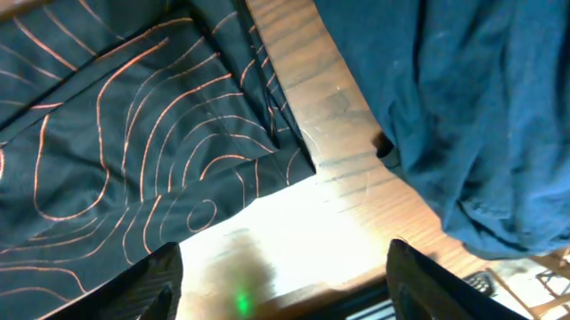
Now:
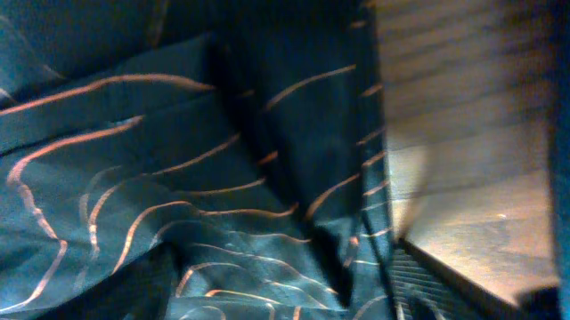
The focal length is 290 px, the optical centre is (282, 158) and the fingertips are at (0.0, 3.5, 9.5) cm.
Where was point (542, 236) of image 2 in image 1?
[362, 96]
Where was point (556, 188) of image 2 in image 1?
[351, 66]
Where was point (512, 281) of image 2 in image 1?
[366, 131]
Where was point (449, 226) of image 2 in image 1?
[317, 101]
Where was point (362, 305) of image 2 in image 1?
[290, 158]
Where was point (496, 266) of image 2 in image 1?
[352, 122]
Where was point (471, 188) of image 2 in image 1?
[317, 74]
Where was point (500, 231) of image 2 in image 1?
[343, 98]
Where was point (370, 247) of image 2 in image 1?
[282, 117]
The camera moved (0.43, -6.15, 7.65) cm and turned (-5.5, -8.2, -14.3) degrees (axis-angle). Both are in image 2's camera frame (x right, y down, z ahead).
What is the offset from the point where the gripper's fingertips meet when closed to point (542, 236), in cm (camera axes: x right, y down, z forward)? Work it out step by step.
Match in image 1: (362, 96)
Lens distortion: small
With the camera's turn undone = (362, 96) rotated by (5.5, 8.2, 14.3) degrees = (429, 91)
Parallax in y = 91 - 236 = -145 px
Pixels from centre = 91 - 158 = -67 px
Depth = (focal length * move down - pixels from centre * move ahead) / parallax = (290 * (-6.15) - (-67) * 7.65) / (-145) = (-1783.5 - (-512.55)) / (-145) = -1270.95 / (-145) = 8.8 cm
Right of the camera ~ 8.0 cm
Down from the camera ~ 2.4 cm
Offset = (right, down, depth) - fingertips = (8.0, 2.4, 8.8) - (0.0, 3.5, 9.5) = (8.0, -1.1, -0.7) cm
Between the fingers? no
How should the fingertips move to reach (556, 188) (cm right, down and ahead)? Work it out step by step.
Match in image 1: (351, 66)
Lens distortion: small
With the camera's turn undone = (351, 66) rotated by (5.5, 8.2, 14.3) degrees = (426, 56)
Parallax in y = 56 - 188 = -132 px
Pixels from centre = 56 - 158 = -102 px
Depth = (focal length * move down - pixels from centre * move ahead) / parallax = (290 * (-6.15) - (-102) * 7.65) / (-132) = (-1783.5 - (-780.3)) / (-132) = -1003.2 / (-132) = 7.6 cm
Right of the camera = (x - centre x) * depth / focal length = (556 - 282) * 7.6 / 290 = 7.2 cm
Down from the camera = (y - centre y) * depth / focal length = (188 - 158) * 7.6 / 290 = 0.8 cm
Offset = (right, down, depth) - fingertips = (7.2, 0.8, 7.6) - (0.0, 3.5, 9.5) = (7.2, -2.7, -1.9) cm
Between the fingers? no
